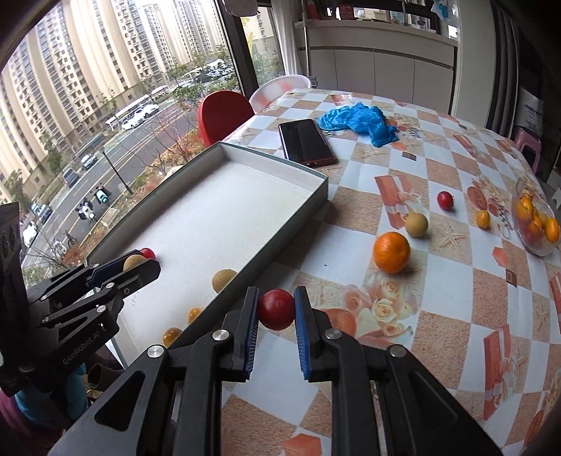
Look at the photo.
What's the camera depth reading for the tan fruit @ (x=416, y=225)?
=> Looks like 0.191 m.
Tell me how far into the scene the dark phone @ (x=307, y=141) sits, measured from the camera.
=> About 0.336 m from the camera.
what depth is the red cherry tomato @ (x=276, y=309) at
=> Around 0.104 m.
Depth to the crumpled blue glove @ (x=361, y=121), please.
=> Roughly 0.332 m from the viewpoint.
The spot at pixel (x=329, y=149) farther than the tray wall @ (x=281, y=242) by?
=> I'd say 0.099 m.
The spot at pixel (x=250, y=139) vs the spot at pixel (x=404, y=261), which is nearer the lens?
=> The spot at pixel (x=404, y=261), it seems.
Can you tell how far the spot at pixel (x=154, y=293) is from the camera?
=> That's 0.215 m.
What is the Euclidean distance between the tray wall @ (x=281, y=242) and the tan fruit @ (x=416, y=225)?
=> Roughly 0.146 m in a straight line.
